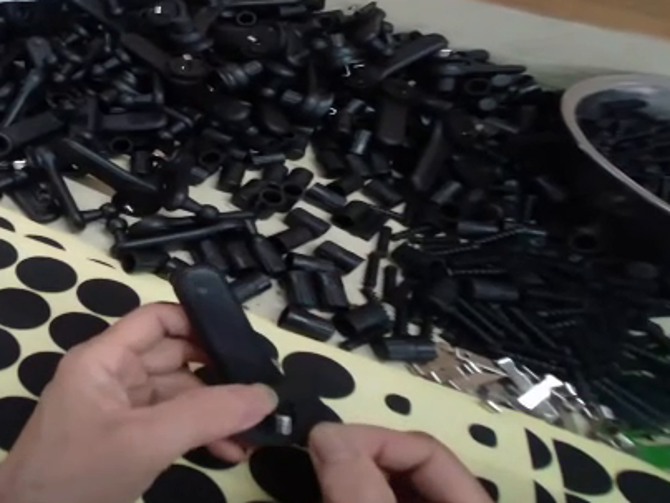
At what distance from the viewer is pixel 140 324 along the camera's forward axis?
22.0cm

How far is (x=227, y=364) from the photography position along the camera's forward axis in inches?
9.21

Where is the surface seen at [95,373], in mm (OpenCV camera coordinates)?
(-90, 64, 197)

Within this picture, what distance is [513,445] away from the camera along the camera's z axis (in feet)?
1.152

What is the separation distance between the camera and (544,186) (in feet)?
1.642

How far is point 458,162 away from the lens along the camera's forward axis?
475 mm

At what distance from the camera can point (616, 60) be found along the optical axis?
576 mm

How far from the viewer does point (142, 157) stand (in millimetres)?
380

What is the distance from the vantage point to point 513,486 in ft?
1.099

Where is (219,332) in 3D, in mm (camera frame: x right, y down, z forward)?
(-49, 45, 230)

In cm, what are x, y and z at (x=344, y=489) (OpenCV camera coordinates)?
(-0.3, 10.4, 21.5)

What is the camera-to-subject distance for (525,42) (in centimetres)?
56.1

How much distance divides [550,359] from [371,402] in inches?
4.92
